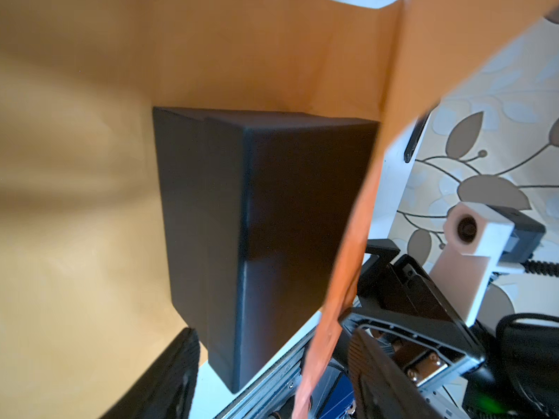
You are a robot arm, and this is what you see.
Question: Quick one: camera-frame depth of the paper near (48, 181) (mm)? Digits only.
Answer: 96

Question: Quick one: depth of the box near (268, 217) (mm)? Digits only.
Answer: 98

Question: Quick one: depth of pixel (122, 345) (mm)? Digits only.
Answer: 148

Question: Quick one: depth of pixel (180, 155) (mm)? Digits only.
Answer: 109

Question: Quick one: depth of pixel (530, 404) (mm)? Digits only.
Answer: 210

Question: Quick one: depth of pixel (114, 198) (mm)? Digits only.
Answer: 117

